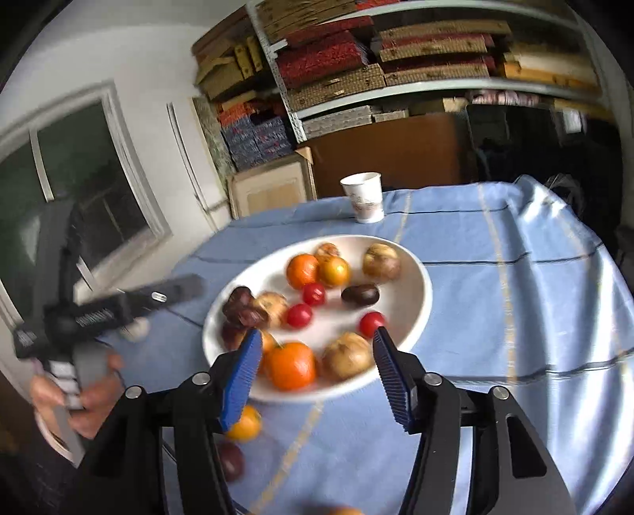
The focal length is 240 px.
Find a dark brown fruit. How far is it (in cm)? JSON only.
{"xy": [359, 295], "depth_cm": 24.7}
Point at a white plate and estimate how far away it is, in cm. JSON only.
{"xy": [416, 277], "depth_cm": 24.2}
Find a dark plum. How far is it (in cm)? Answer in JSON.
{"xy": [230, 460], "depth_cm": 13.6}
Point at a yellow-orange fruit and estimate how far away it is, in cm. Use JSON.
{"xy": [246, 424], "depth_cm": 16.2}
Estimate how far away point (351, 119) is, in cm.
111.9
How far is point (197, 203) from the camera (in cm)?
143.7
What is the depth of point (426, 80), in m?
0.806
